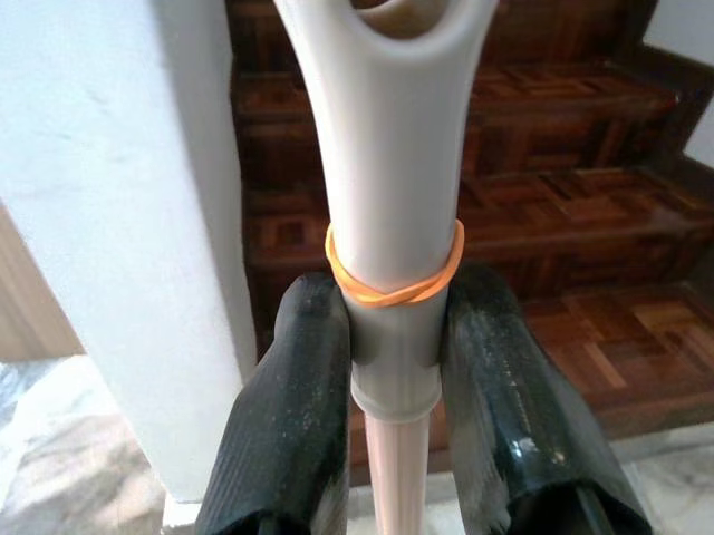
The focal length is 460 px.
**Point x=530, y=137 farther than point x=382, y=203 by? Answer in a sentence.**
The gap is 34.8 inches.

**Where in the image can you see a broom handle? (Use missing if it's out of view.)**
x=393, y=213

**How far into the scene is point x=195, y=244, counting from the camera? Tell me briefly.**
16.1 inches or so.

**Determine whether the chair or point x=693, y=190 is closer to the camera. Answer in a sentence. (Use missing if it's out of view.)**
missing

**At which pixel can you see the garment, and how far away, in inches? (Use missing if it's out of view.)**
missing

